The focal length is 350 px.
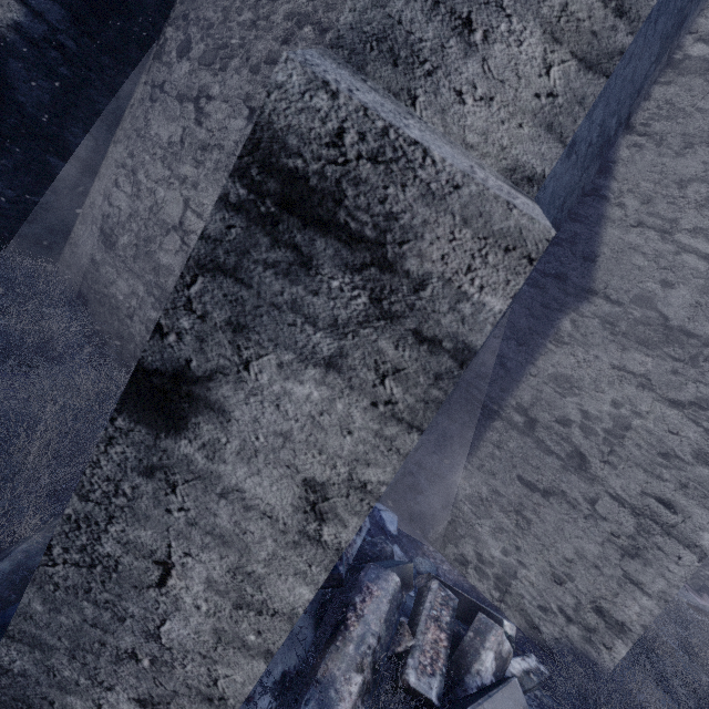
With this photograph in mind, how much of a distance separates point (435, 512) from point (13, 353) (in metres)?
4.32

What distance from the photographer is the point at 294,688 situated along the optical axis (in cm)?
167

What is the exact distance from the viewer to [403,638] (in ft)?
6.99

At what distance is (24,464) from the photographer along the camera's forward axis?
1.94 m

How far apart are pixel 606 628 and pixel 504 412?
207cm

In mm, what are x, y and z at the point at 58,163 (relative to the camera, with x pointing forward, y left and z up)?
(3980, 3327, 2146)

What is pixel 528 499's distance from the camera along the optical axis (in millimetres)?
3670

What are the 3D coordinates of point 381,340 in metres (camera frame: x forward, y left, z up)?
(0.73, -0.06, 0.03)

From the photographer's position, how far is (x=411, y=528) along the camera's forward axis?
13.7ft

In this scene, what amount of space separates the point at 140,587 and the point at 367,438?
666mm

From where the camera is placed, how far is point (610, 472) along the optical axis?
3.37 meters

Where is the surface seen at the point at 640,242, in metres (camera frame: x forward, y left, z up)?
(3.52, -2.84, 1.12)

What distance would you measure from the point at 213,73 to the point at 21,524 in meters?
3.85

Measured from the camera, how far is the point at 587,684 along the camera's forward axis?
283 cm

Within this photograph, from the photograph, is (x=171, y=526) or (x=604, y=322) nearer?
(x=171, y=526)

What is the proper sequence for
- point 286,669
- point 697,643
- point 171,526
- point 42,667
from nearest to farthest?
point 171,526
point 42,667
point 286,669
point 697,643

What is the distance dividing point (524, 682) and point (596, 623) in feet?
3.94

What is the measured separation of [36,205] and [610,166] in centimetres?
634

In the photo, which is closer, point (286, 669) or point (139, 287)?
point (286, 669)

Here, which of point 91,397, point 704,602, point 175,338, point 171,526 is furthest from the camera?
point 704,602

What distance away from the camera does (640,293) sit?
3.46 meters

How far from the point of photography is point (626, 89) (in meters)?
3.17

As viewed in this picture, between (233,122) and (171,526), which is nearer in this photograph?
(171,526)
